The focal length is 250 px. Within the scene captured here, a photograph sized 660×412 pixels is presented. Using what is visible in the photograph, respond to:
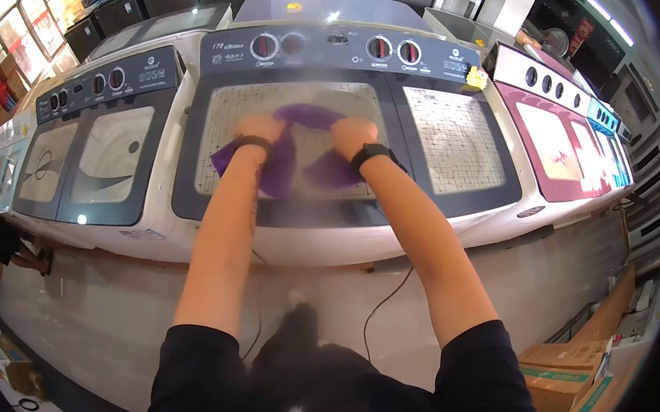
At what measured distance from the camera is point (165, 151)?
1.684 feet

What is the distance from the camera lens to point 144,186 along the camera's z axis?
1.433 ft

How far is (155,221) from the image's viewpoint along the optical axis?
0.498 metres

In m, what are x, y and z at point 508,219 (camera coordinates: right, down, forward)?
(0.585, 0.052, 0.655)

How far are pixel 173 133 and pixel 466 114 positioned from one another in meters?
0.806

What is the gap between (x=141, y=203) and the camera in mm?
424

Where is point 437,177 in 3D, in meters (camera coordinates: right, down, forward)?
(0.243, -0.062, 0.519)

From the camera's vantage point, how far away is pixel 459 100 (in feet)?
1.986

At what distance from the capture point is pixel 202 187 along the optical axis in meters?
0.451

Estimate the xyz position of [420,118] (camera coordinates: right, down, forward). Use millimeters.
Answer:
(233, -216, 567)

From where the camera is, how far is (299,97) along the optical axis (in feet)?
1.788

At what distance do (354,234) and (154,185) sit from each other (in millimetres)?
941

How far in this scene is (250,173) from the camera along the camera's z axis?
1.077 ft

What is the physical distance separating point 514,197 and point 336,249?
2.895 ft

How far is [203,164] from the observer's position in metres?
0.466
